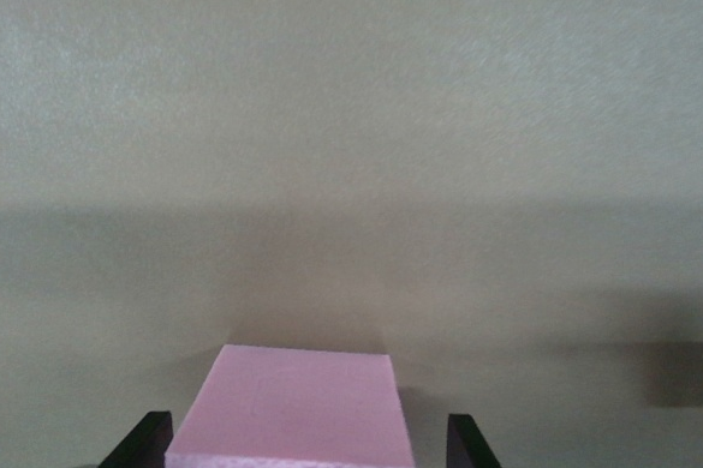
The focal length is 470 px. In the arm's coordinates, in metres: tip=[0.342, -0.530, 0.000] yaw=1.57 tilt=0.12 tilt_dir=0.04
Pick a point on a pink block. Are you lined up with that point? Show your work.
Pink block: at (292, 426)
Spot straight below the gripper: (311, 425)
Gap right in the image ≈ -0.002 m
Gap up in the image ≈ 0.028 m
Image right, in the arm's axes = (cos(yaw), sin(yaw)) = (cos(1.57), sin(1.57)) = (0.001, 1.000)
Image up, in the arm's axes = (-sin(yaw), cos(yaw)) = (-1.000, 0.001)
Move = gap right × image right + gap up × image up = -0.002 × (0.001, 1.000) + 0.028 × (-1.000, 0.001) = (-0.028, -0.002) m
New position = tip + move = (0.342, -0.530) + (-0.028, -0.002) = (0.314, -0.532) m
Length of the move = √((-0.028)² + (-0.002)²) = 0.028 m
Lined up (within 0.02 m)? 0.028 ≥ 0.02, so no
